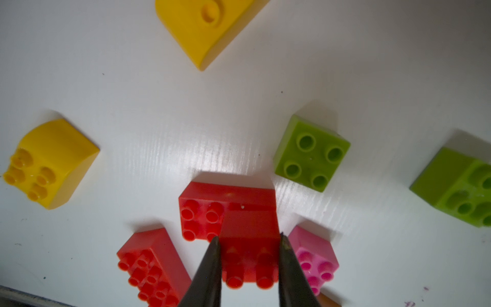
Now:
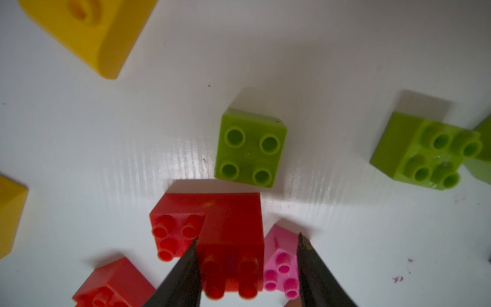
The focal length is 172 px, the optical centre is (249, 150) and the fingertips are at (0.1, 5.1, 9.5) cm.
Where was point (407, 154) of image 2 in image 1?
[453, 188]
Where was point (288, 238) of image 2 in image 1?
[310, 238]
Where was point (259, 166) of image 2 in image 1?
[318, 171]
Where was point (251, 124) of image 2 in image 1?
[322, 134]
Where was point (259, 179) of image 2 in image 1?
[315, 183]
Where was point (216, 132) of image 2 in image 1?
[278, 133]
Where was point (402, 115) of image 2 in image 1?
[453, 152]
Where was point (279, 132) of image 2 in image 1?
[345, 145]
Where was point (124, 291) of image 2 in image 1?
[161, 258]
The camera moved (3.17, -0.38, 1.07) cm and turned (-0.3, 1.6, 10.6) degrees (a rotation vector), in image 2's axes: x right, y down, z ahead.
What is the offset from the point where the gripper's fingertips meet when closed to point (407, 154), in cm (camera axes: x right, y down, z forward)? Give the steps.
In image 1: (453, 188)
Lens distortion: small
Corrected for the turn = (453, 188) rotated by (0.3, -1.6, -10.6) degrees = (445, 149)
Parallax in x = 445 - 407 = 38 px
Pixels from centre = 445 - 249 = 196 px
Depth = (focal length * move right - pixels from centre * move ahead) / parallax = (172 * 3.17 - 196 * 1.07) / 38 = (545.24 - 209.72) / 38 = 335.52 / 38 = 8.8 cm
Right of the camera = (x - centre x) * depth / focal length = (407 - 249) * 8.8 / 172 = 8.1 cm
Down from the camera = (y - centre y) * depth / focal length = (154 - 150) * 8.8 / 172 = 0.2 cm
From the fingertips = (right, down, depth) - fingertips = (8.1, 0.2, 8.8) - (0.1, 5.1, 9.5) = (8.0, -4.9, -0.7) cm
If I closed now, would that point be between the fingertips? no
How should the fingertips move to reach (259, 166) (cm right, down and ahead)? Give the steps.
In image 1: (318, 171)
Lens distortion: small
Corrected for the turn = (318, 171) rotated by (0.3, -1.6, -10.6) degrees = (315, 157)
Parallax in x = 315 - 259 = 56 px
Pixels from centre = 315 - 249 = 66 px
Depth = (focal length * move right - pixels from centre * move ahead) / parallax = (172 * 3.17 - 66 * 1.07) / 56 = (545.24 - 70.62) / 56 = 474.62 / 56 = 8.5 cm
Right of the camera = (x - centre x) * depth / focal length = (259 - 249) * 8.5 / 172 = 0.5 cm
Down from the camera = (y - centre y) * depth / focal length = (166 - 150) * 8.5 / 172 = 0.8 cm
From the fingertips = (right, down, depth) - fingertips = (0.5, 0.8, 8.5) - (0.1, 5.1, 9.5) = (0.4, -4.3, -1.0) cm
If I closed now, would that point be between the fingertips? no
